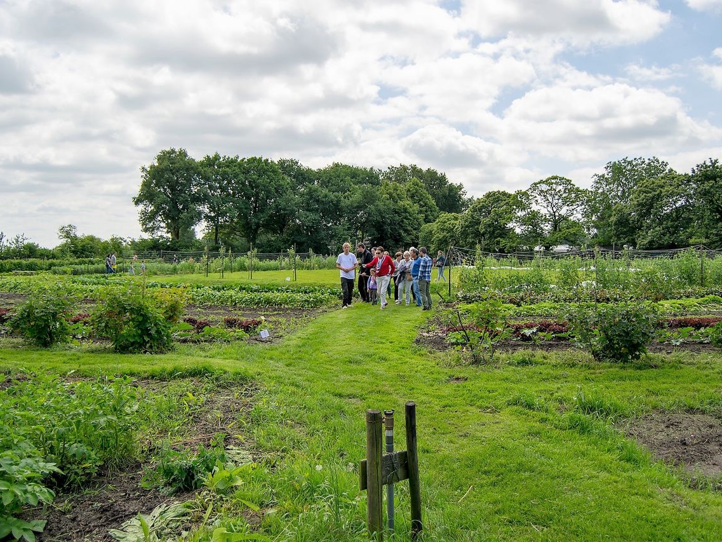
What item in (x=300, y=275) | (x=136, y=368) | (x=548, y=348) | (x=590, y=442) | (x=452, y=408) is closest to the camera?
(x=590, y=442)

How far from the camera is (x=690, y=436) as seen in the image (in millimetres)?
4709

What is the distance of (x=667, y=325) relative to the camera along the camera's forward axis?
948 cm

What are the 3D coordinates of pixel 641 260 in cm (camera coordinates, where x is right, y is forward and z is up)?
(1166, 2010, 42)

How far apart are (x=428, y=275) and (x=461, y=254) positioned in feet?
25.3

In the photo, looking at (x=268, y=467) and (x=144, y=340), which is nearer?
(x=268, y=467)

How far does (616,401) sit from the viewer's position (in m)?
5.47

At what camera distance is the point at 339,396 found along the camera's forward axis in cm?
632

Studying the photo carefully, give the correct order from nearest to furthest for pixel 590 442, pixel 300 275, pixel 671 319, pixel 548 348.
pixel 590 442 < pixel 548 348 < pixel 671 319 < pixel 300 275

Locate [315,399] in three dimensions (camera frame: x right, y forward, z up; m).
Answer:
(-0.55, 6.02, -1.58)

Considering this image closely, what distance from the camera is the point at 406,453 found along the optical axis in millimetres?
3060

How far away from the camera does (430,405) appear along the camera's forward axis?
5.91m

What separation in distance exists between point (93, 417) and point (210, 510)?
144 cm

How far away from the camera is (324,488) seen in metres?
3.68

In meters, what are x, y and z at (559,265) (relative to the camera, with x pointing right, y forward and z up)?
(7.11, 17.37, 0.20)

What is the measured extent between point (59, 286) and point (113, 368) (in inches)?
114

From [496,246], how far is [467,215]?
5.36 metres

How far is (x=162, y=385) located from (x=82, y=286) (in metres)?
16.6

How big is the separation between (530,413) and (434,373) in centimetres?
198

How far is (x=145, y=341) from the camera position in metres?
8.61

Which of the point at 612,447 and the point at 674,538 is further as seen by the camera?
the point at 612,447

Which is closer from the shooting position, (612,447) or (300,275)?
(612,447)

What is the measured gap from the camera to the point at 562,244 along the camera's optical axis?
44.8 meters
